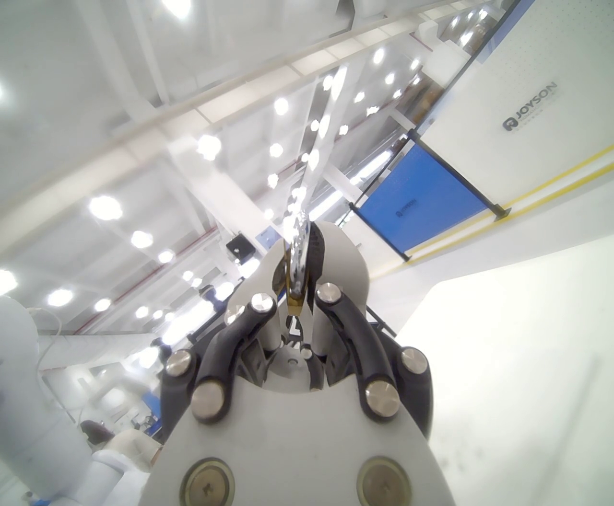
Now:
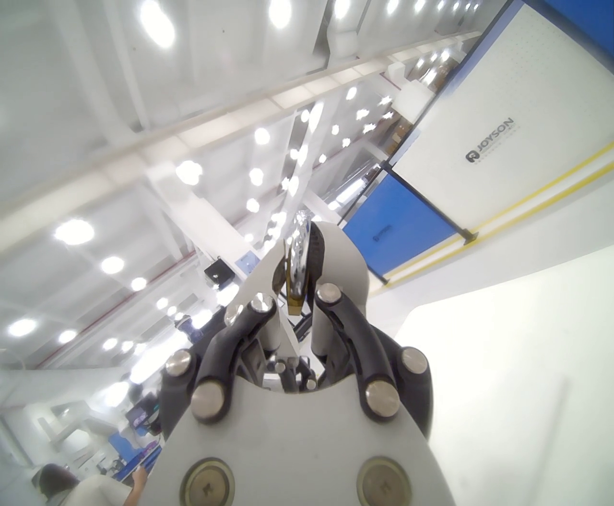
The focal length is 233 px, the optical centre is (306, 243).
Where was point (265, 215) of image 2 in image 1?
[286, 190]
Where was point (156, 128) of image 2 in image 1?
[175, 101]
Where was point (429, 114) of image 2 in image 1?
[462, 78]
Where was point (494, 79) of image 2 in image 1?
[536, 38]
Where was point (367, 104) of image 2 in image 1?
[395, 68]
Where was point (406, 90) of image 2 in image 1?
[438, 51]
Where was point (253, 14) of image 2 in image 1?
out of view
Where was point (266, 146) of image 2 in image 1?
[286, 117]
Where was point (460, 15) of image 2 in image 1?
out of view
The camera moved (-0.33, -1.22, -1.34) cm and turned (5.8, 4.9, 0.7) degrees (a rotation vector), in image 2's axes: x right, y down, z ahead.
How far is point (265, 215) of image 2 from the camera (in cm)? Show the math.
Same point in image 1: (286, 190)
Lens distortion: small
Corrected for the turn = (286, 190) rotated by (-5.8, -4.9, -0.7) degrees = (266, 214)
Parallax in x = 266 - 265 = 1 px, too small to triangulate
Estimated depth ≈ 623.2 cm
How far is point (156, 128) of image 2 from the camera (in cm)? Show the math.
Same point in image 1: (175, 101)
Lens distortion: too large to triangulate
Estimated depth ≈ 329.2 cm
